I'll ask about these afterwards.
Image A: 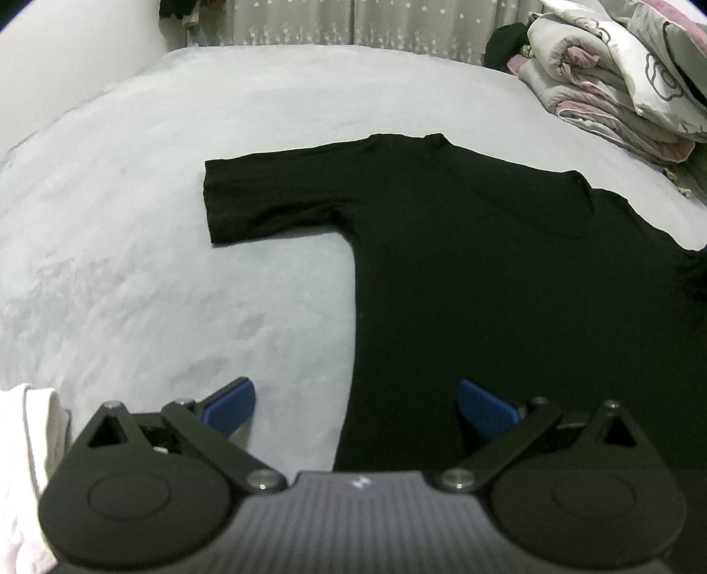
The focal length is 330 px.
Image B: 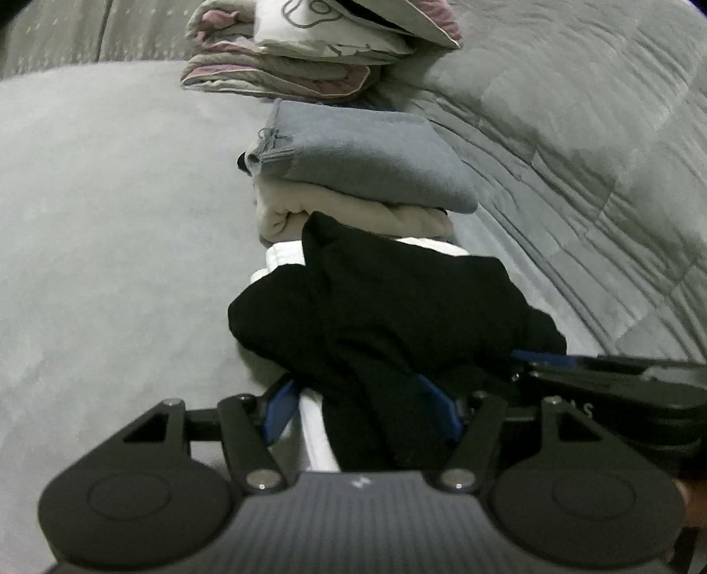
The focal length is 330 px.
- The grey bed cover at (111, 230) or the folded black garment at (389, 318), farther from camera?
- the grey bed cover
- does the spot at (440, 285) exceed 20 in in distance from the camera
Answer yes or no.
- no
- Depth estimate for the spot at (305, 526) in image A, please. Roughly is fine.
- 2 in
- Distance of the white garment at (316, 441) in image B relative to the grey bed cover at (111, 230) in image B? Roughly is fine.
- 9 in
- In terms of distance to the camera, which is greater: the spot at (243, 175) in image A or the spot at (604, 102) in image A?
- the spot at (604, 102) in image A
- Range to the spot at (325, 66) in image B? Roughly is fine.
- 25 in
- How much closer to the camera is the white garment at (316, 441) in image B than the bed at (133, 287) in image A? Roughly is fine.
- 2 in
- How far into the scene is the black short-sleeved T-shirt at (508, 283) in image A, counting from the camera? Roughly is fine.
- 8 in
